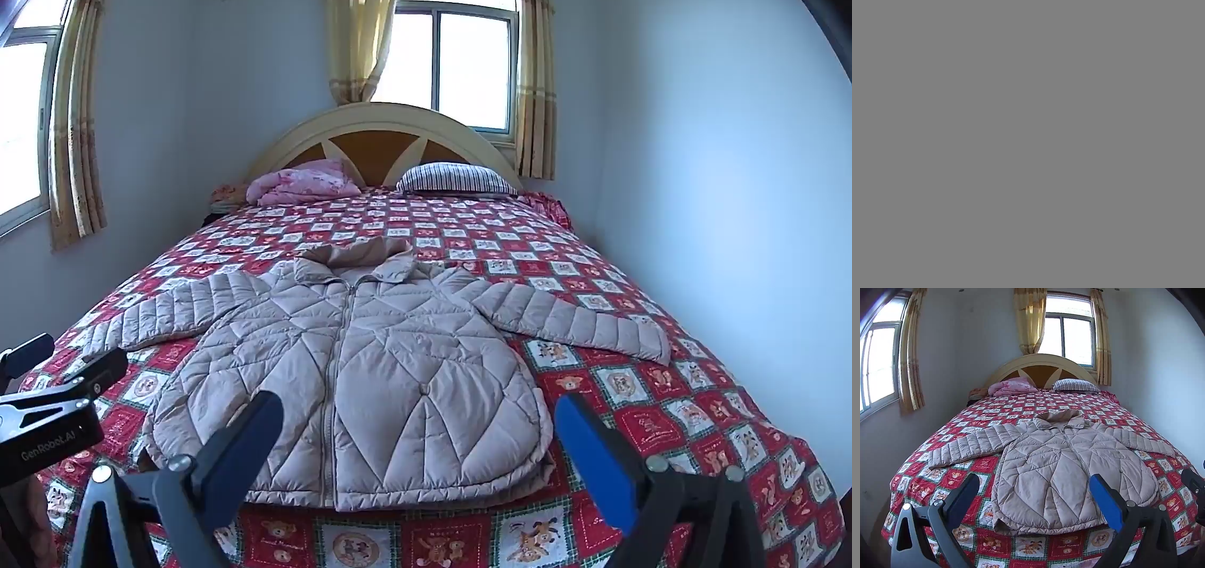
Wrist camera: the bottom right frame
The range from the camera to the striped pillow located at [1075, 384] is 1.509m.
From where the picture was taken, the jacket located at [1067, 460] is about 0.357m away.
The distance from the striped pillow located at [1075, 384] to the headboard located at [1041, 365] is 0.589m.
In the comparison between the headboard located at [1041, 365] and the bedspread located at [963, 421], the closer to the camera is the bedspread.
